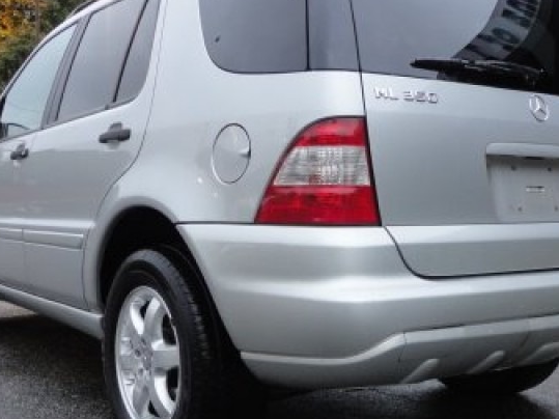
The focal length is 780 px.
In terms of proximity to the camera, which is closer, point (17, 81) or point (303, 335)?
point (303, 335)

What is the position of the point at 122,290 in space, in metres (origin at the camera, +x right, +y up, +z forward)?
(-0.56, -0.29, 2.80)

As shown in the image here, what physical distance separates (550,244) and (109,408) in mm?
1980

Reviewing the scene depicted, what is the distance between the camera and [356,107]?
2.17 m

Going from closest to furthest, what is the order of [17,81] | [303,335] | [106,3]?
1. [303,335]
2. [106,3]
3. [17,81]

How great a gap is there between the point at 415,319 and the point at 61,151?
190cm

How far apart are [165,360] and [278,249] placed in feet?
2.30

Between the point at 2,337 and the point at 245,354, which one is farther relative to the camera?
the point at 2,337

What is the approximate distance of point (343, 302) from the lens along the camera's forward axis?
2044mm

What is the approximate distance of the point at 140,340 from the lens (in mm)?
2738

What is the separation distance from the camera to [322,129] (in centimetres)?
217

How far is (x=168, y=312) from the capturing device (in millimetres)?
2558

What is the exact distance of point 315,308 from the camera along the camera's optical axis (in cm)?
207

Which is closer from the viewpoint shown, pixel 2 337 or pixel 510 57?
pixel 510 57

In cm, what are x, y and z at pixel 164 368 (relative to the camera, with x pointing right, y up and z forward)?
(-39, -54, 262)

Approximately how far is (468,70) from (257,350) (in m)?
1.07

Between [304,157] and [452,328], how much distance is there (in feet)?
2.08

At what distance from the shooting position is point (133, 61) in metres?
3.05

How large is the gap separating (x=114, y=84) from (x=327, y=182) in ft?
4.40

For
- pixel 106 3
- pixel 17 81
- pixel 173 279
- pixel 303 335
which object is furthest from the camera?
pixel 17 81

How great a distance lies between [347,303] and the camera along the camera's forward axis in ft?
6.70

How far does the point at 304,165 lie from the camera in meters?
2.17

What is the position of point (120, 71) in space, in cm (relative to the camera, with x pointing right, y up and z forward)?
(-63, 55, 313)
